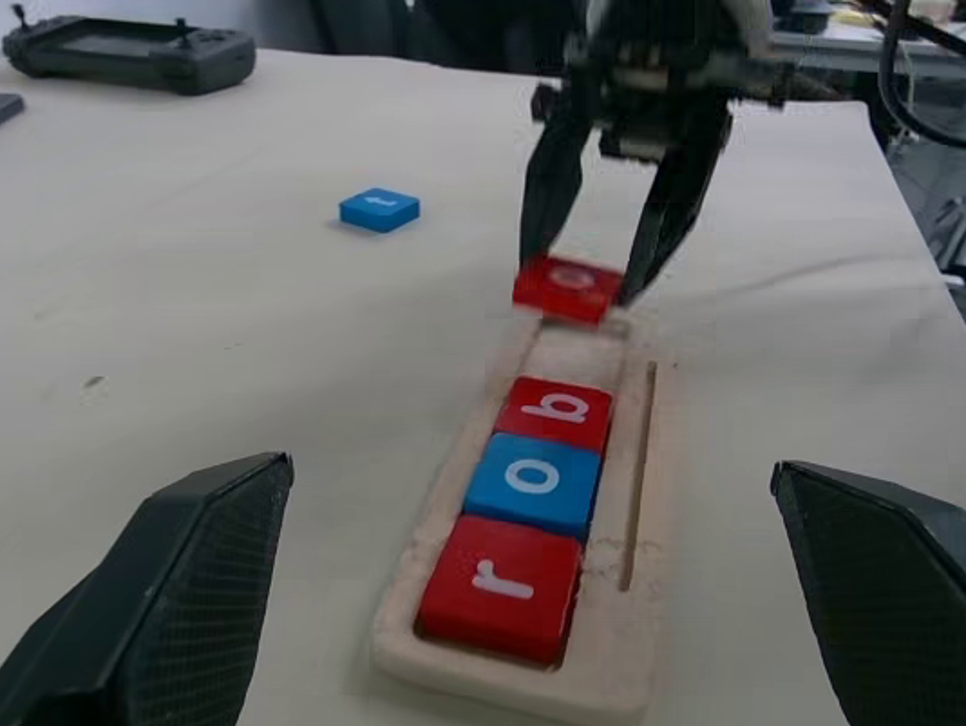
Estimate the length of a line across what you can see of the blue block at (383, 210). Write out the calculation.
True size: about 4.0 cm
Opposite edges: (339, 210), (418, 210)
Size in pixels = 418 - 339 = 79 px
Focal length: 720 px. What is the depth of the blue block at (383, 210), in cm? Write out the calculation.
Depth = focal length * true size / size in pixels = 720 * 4.0 / 79 = 36.5 cm
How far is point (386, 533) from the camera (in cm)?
18.5
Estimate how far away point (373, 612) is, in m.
0.165
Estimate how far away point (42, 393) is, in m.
0.230
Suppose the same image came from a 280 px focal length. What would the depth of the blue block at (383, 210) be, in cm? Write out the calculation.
Depth = focal length * true size / size in pixels = 280 * 4.0 / 79 = 14.2 cm
